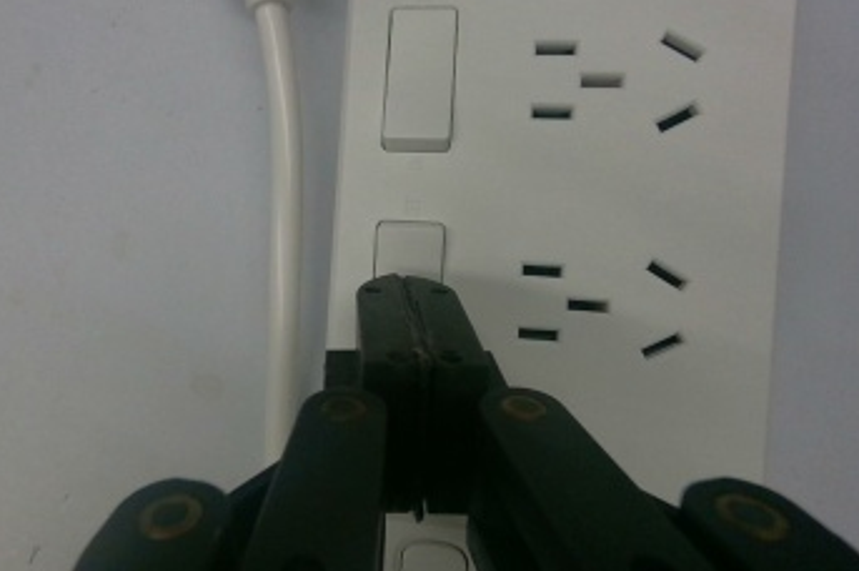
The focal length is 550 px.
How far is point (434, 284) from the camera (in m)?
0.104
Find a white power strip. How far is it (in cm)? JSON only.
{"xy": [559, 184], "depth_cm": 10.3}
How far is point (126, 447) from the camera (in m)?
0.144
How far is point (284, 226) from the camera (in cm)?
11.8
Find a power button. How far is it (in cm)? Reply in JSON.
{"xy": [434, 567], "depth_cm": 9.1}
